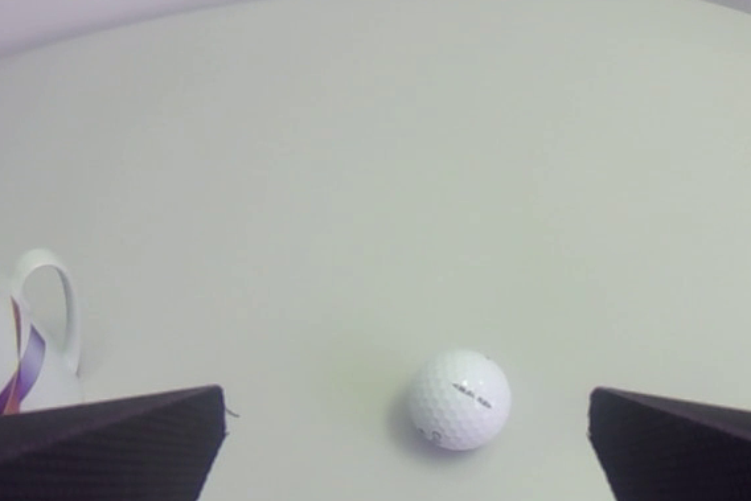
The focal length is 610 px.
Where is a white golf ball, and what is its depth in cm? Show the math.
Location: (458, 393)
Edge pixels: (417, 374), (503, 425)
Size in the image = √((503 - 417)² + (425 - 374)²) = 100 px
Physical size ≈ 4.2 cm
Distance from the camera = focal length × physical size / size in the image = 610 × 4.2 / 100 = 25.6 cm
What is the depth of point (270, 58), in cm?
48.8
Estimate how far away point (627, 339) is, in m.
0.29
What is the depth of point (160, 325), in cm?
31.8
